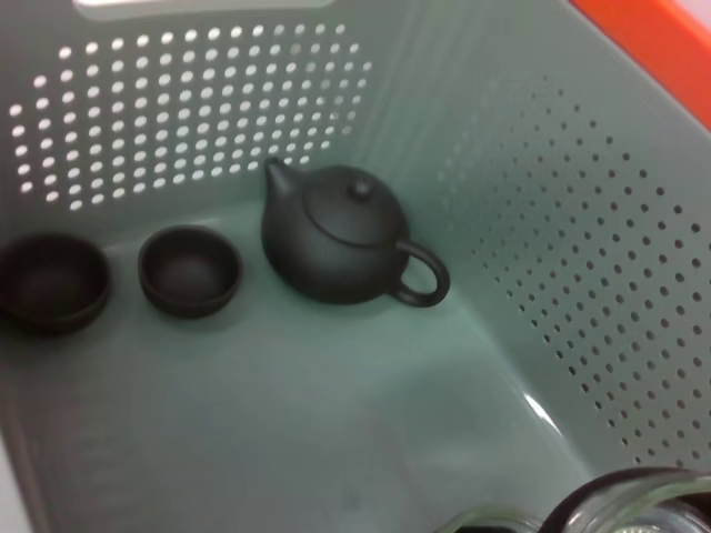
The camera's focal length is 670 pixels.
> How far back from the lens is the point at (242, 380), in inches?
I'd estimate 13 in.
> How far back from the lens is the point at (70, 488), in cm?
About 28 cm.
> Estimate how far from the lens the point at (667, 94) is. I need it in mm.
256 mm, roughly.
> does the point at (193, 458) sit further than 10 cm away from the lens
Yes.
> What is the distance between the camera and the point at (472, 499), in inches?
Maybe 13 in.
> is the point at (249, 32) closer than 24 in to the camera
Yes.
